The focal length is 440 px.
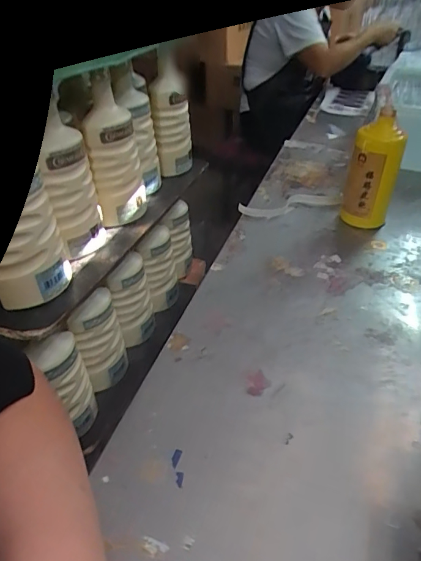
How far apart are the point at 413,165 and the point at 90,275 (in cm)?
78.8

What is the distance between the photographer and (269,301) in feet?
2.027

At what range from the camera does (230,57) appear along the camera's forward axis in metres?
1.733

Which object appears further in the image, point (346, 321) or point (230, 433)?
point (346, 321)

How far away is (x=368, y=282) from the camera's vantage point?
66.4cm

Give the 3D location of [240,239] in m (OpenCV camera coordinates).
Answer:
(0.050, -0.067, 0.730)

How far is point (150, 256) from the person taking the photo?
2.821ft

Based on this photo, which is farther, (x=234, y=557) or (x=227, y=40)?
(x=227, y=40)

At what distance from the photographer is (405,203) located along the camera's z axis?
0.852 m

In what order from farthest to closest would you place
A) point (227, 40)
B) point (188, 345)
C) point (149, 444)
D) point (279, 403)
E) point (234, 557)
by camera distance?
point (227, 40) > point (188, 345) > point (279, 403) > point (149, 444) > point (234, 557)

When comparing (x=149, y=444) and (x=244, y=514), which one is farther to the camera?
(x=149, y=444)

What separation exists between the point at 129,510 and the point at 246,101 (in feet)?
4.057

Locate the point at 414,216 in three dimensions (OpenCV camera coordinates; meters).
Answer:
(0.389, -0.123, 0.844)

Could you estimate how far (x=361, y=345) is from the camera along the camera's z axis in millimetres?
560

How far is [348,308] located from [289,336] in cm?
11.0

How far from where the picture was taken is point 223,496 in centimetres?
40.0

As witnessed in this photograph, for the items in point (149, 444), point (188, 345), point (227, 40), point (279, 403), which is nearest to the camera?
point (149, 444)

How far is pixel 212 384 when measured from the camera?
0.500 m

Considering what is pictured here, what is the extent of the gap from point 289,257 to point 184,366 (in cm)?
28.0

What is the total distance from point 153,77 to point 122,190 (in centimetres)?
24.3

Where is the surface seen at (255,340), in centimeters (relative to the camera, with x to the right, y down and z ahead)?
(5.6, 7.5, 55.0)

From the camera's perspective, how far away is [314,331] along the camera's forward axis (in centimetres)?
57.2

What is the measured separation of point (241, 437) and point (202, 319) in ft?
0.580
